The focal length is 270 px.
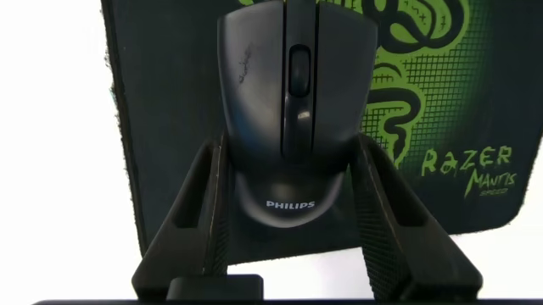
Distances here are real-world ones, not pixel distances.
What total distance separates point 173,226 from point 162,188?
0.083 meters

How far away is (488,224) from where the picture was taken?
0.687ft

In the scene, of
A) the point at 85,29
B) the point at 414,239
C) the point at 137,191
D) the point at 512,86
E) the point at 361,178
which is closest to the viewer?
the point at 414,239

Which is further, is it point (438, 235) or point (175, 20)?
point (175, 20)

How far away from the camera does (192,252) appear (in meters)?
0.071

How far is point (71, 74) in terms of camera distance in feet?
0.433

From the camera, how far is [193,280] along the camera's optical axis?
0.061 m

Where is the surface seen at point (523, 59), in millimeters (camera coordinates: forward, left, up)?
(173, -164, 58)

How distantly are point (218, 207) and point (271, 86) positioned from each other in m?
0.045

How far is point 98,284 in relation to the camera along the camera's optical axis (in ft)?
0.545

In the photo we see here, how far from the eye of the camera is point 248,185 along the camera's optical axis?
113 millimetres

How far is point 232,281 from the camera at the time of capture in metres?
0.061

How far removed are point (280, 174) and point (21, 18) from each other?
136 millimetres

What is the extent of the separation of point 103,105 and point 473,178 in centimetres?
24.1

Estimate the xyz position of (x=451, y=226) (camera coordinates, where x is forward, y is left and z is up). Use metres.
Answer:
(0.204, -0.139, -0.056)

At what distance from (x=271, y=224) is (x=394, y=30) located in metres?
0.126

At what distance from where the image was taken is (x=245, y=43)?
0.094 m

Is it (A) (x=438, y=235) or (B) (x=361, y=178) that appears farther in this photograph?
(B) (x=361, y=178)

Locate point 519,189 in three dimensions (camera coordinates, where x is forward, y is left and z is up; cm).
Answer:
(20.4, -19.1, -2.9)

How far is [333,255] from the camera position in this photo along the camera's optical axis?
0.192 meters

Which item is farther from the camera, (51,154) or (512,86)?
(512,86)

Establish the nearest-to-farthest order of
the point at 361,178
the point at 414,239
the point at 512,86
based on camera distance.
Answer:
the point at 414,239 → the point at 361,178 → the point at 512,86

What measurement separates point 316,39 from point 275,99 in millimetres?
24
